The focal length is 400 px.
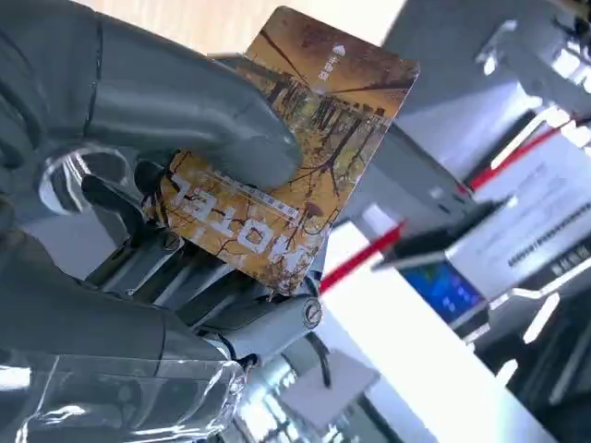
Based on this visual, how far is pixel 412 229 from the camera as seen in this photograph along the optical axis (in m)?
1.37

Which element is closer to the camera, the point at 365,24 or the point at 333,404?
the point at 365,24

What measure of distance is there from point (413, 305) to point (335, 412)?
7.987 feet

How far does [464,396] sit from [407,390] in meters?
0.48

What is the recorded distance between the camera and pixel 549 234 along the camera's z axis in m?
5.48

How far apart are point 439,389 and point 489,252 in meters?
3.57

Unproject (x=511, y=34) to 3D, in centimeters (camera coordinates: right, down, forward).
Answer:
(161.4, -140.2, 300.2)

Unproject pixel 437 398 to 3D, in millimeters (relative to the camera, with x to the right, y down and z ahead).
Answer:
(1064, 1332, 2989)

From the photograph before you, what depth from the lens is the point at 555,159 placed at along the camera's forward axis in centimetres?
526.6

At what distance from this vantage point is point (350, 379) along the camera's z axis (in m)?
1.37

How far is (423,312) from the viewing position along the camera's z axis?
3.49 metres

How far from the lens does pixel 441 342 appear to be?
10.926ft

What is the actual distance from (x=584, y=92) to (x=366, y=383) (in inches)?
104.56

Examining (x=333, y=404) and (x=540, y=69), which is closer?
(x=333, y=404)

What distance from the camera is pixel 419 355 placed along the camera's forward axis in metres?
3.19

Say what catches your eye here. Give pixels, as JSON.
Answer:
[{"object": "card", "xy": [338, 152]}]

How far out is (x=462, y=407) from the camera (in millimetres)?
2991
